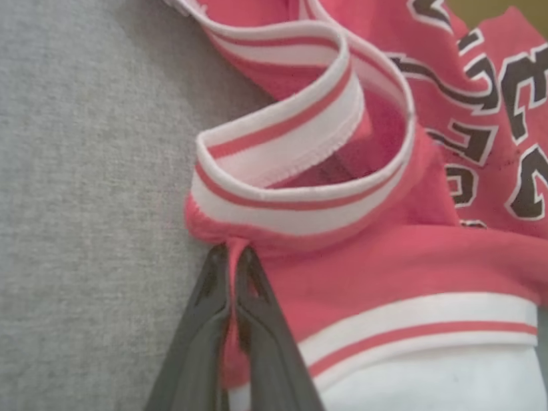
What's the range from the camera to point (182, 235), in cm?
9.7
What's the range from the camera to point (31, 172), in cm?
8.1
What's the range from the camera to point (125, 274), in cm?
8.4
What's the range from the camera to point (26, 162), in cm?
8.1
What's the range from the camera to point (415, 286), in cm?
11.8
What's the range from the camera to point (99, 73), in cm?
10.5
